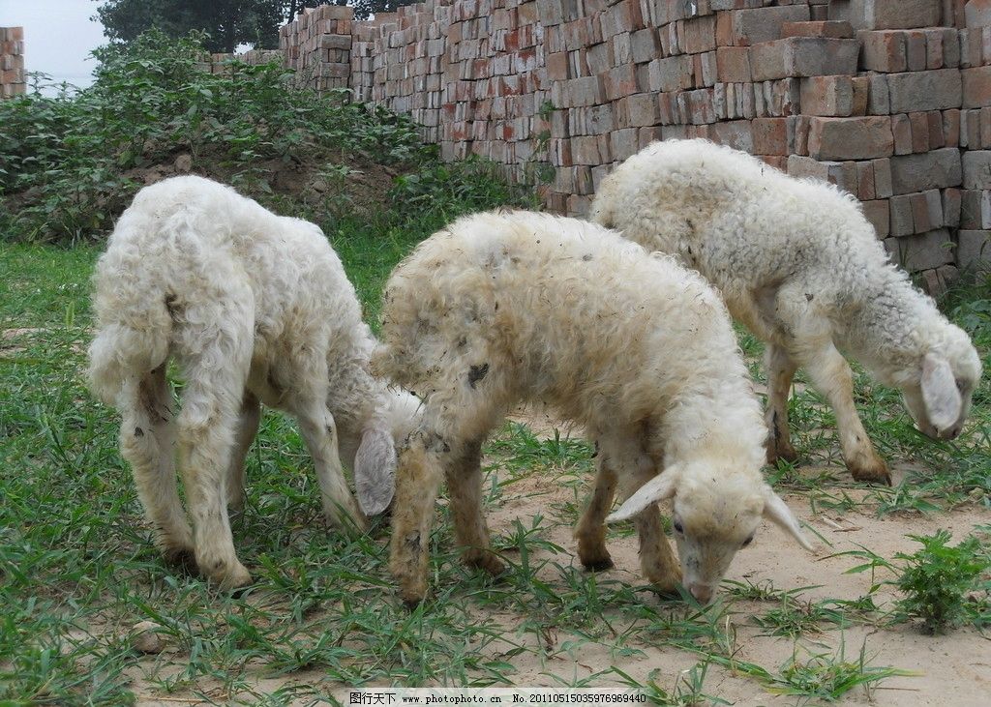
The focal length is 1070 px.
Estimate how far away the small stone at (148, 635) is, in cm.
357.2
